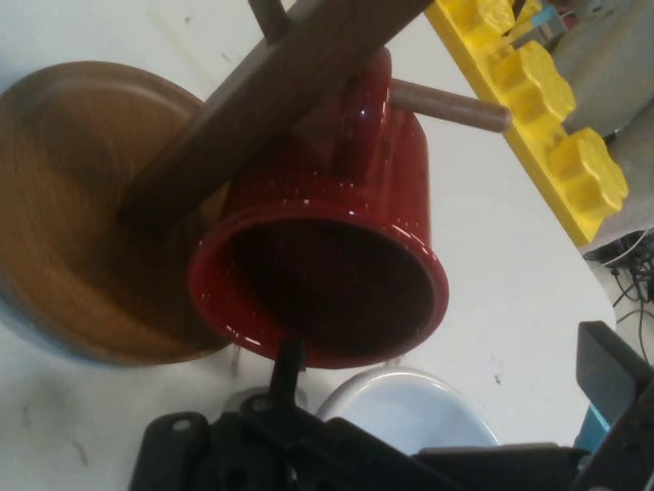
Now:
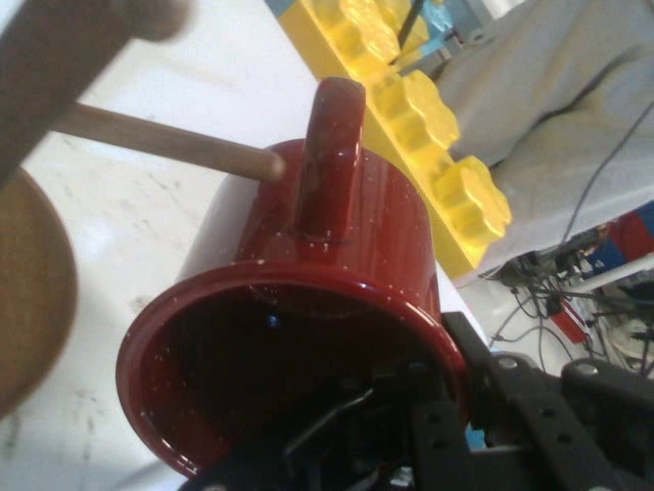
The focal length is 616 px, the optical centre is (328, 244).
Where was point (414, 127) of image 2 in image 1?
[530, 98]
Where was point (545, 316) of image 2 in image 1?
[646, 299]
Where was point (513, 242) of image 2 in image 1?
[628, 220]
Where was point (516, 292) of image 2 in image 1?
[617, 273]
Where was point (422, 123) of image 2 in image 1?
[539, 93]
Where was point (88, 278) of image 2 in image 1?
hidden
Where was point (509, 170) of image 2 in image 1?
[625, 145]
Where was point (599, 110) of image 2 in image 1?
out of view
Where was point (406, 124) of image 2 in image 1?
[521, 95]
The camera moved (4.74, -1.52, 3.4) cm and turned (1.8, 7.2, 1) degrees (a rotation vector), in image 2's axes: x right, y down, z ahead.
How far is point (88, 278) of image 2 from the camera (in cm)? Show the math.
In image 1: hidden, so can't triangulate
Estimated depth ≈ 31.3 cm
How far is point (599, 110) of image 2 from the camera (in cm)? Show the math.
In image 1: out of view, so can't triangulate
Estimated depth ≈ 91.4 cm
